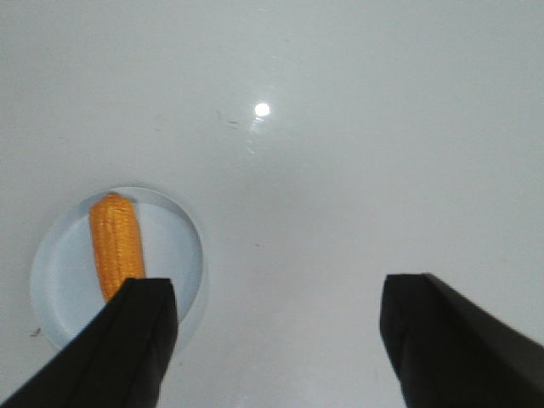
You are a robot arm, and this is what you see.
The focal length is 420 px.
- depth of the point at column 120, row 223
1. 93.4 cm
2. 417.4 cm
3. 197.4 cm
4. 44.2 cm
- 4
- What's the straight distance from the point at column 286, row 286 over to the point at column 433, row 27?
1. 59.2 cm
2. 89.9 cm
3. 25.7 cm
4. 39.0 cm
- 4
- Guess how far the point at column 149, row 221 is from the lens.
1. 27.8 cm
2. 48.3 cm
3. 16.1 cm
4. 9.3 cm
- 2
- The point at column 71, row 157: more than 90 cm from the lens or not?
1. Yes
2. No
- 2
